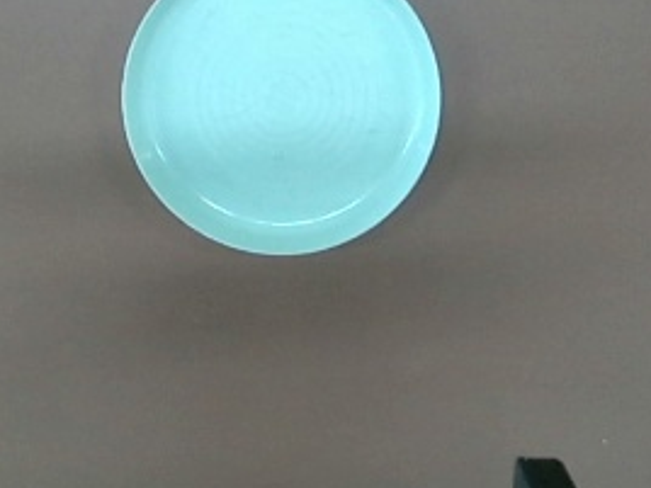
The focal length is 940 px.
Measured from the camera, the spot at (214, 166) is 56.6 cm away.
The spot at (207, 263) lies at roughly 58.6 cm from the camera.
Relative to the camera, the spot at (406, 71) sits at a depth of 54.7 cm.
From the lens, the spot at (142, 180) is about 56.9 cm away.
